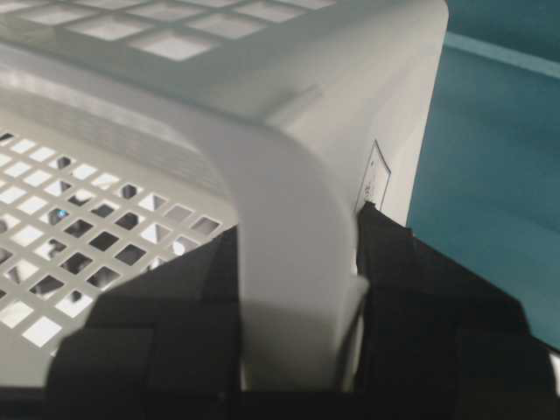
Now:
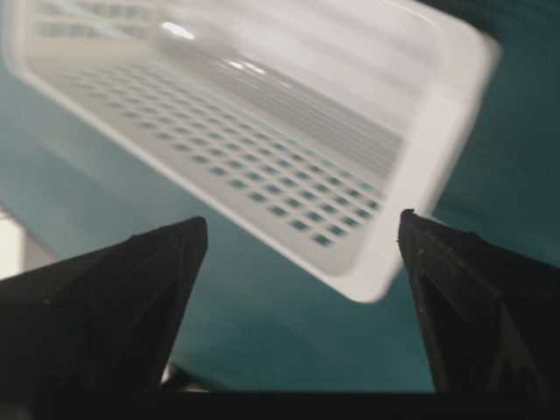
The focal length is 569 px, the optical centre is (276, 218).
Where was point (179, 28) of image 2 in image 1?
out of view
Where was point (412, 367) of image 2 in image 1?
out of view
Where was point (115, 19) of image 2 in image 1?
out of view
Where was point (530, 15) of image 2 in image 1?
out of view
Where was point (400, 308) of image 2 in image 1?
out of view
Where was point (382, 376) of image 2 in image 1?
out of view
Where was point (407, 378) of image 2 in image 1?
out of view
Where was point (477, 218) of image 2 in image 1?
out of view
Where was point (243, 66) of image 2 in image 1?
out of view
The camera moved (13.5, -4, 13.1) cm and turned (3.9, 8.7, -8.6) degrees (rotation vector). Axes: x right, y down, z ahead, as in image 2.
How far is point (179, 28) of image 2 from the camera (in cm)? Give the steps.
Match in image 1: out of view, so can't triangulate
Depth by eye ~ 45.2 cm
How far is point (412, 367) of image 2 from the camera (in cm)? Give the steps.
Match in image 1: out of view, so can't triangulate
Depth by eye ~ 41.5 cm
